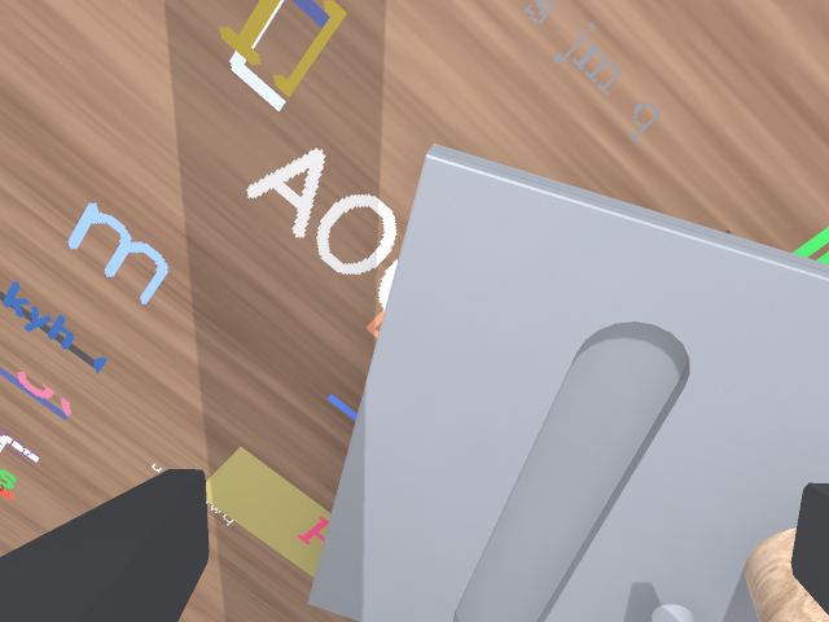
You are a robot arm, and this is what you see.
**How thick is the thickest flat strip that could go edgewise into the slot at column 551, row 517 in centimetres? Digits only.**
2.8

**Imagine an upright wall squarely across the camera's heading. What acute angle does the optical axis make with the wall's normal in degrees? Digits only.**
60

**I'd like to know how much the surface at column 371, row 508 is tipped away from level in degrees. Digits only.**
0

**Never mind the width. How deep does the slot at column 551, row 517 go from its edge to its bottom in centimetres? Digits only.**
0.5

